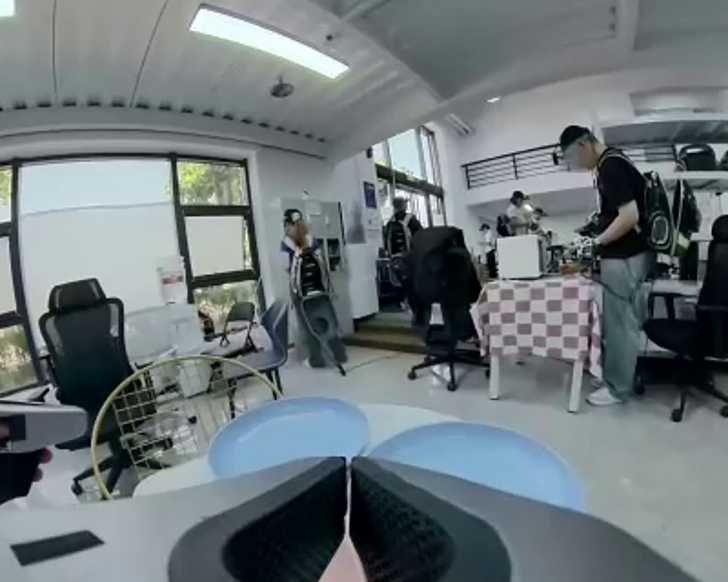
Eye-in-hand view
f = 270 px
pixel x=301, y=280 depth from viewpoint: 239 centimeters.
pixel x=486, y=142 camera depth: 529 centimeters.
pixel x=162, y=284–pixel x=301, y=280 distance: 120 centimeters.
